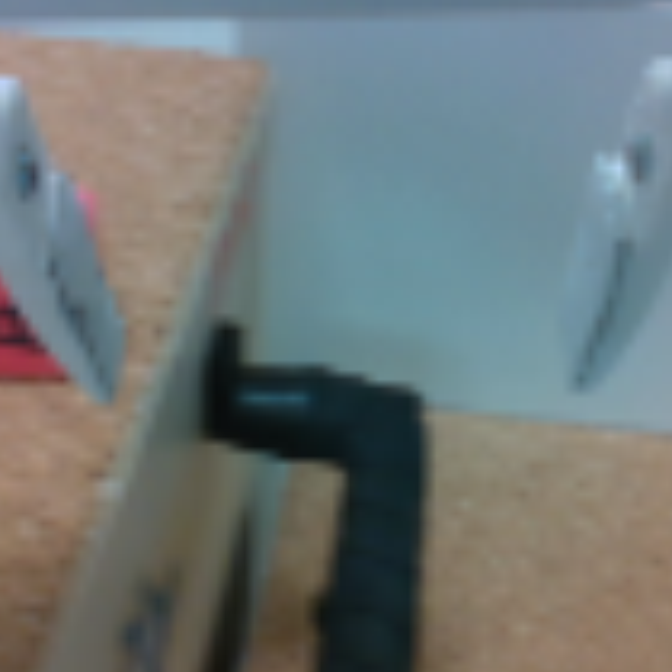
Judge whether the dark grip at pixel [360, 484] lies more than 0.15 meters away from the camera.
yep

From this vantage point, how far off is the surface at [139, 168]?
approx. 0.328 meters

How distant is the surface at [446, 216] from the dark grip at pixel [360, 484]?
approx. 0.210 meters

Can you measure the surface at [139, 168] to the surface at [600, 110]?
approx. 0.230 meters

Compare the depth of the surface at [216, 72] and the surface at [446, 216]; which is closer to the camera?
the surface at [216, 72]

